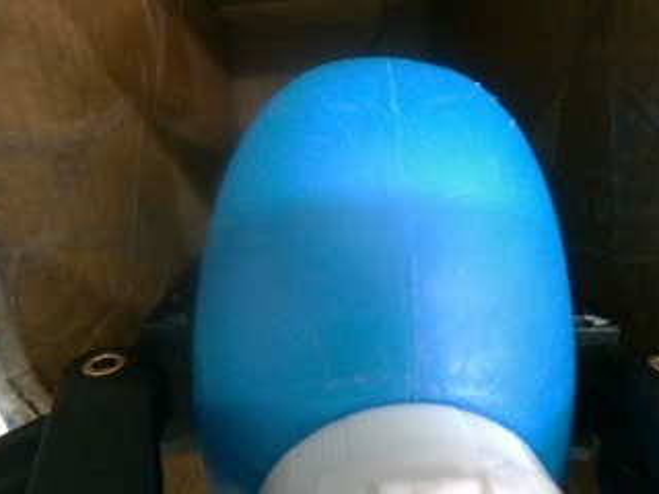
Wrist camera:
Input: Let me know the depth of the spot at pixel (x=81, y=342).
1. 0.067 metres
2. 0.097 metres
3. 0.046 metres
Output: 1
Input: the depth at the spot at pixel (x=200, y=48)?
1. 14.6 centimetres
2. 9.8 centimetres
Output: 1
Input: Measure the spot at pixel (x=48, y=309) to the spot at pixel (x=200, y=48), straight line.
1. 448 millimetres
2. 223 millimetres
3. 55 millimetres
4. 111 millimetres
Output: 4
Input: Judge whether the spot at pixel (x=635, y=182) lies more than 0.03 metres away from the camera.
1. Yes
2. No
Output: 1
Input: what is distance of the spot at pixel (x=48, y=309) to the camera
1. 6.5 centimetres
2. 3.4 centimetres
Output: 1
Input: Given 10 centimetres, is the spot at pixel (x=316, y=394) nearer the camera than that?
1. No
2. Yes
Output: 2
